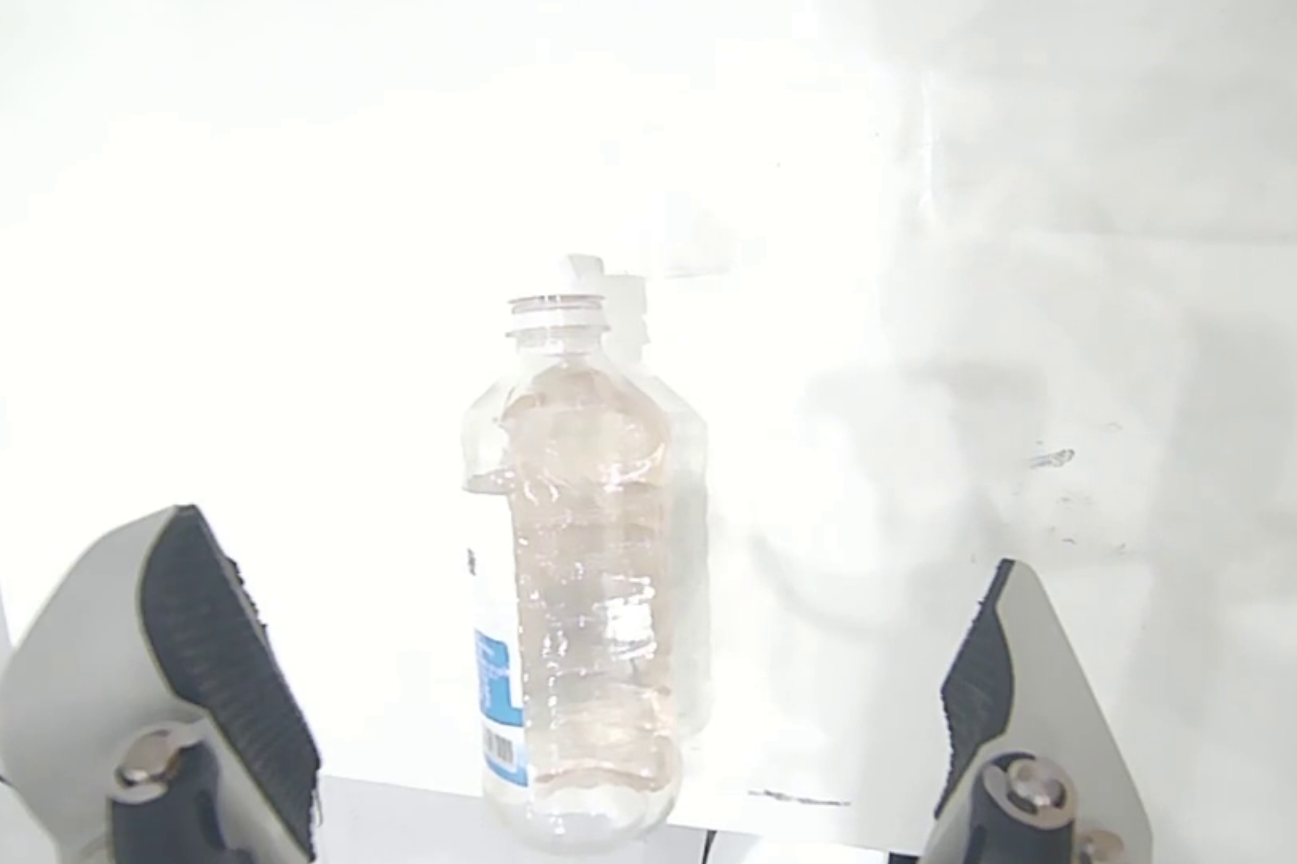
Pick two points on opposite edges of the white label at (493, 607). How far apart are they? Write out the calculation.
Physical span ≈ 9.0 cm
Edges: (487, 494), (503, 783)
Apparent span = √((503 - 487)² + (783 - 494)²) = 289 px
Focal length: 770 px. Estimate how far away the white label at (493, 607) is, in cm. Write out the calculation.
Distance = focal length · physical span / apparent span = 770 · 9.0 / 289 = 24.0 cm
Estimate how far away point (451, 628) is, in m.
0.295
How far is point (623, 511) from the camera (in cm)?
24.0
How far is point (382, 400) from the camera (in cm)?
28.0
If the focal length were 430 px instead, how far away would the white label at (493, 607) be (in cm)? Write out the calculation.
Distance = focal length · physical span / apparent span = 430 · 9.0 / 289 = 13.4 cm
